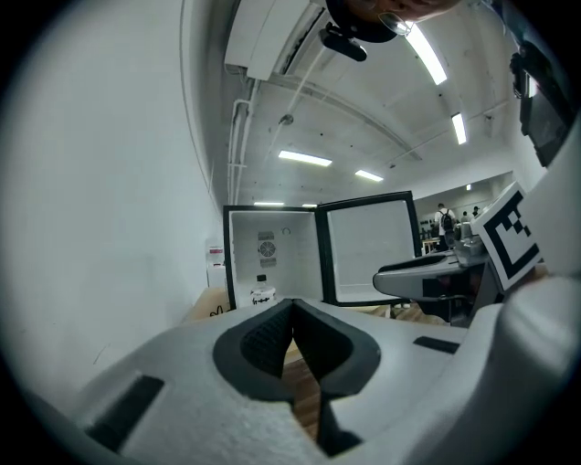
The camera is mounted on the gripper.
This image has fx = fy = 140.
Tell me the distance from the viewpoint to the bottle at (x=264, y=296).
Around 39.3 centimeters.
What's the distance from my viewpoint to the spot at pixel (x=212, y=304)?
Approximately 72.6 centimeters.
Of the spot at pixel (x=237, y=143) and the spot at pixel (x=192, y=186), which one is farther from the camera?
The spot at pixel (x=237, y=143) is farther.
Quick check: how far is the spot at pixel (x=226, y=206) from the spot at pixel (x=250, y=215)?
10.1 centimeters
Could you estimate how far the spot at pixel (x=205, y=143) is from the camera?
It's roughly 163.4 centimeters from the lens.
what depth is the spot at pixel (x=226, y=206) at
48.4 centimeters, roughly.
I want to know how far the spot at pixel (x=335, y=142) is from the camera.
304.9 centimeters or so.
The spot at pixel (x=237, y=143) and the bottle at (x=264, y=296): distance?
approx 248.6 centimeters
